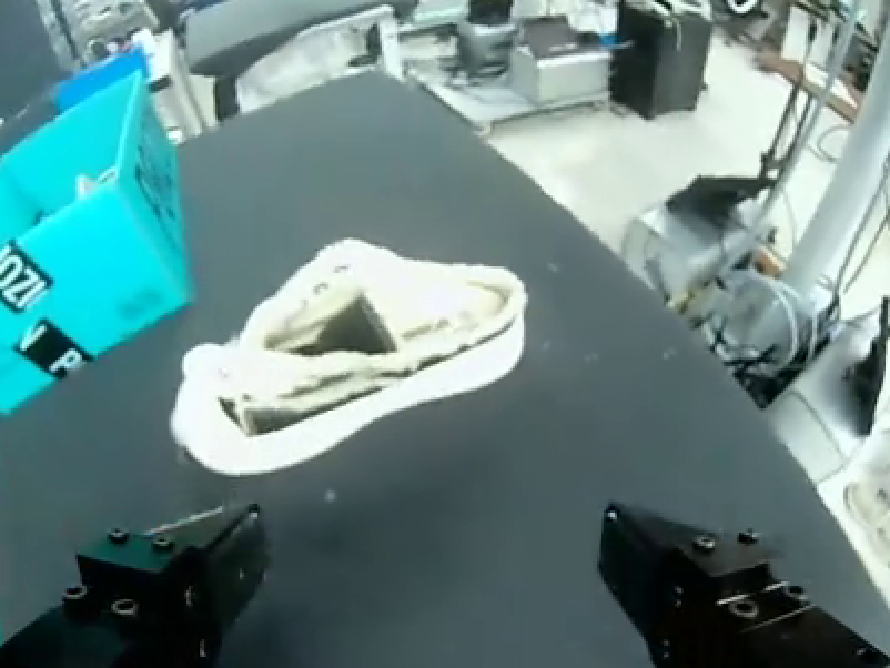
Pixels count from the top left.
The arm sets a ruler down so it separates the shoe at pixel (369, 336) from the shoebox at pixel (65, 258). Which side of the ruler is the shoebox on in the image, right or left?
left

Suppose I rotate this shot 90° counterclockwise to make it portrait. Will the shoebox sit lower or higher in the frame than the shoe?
lower

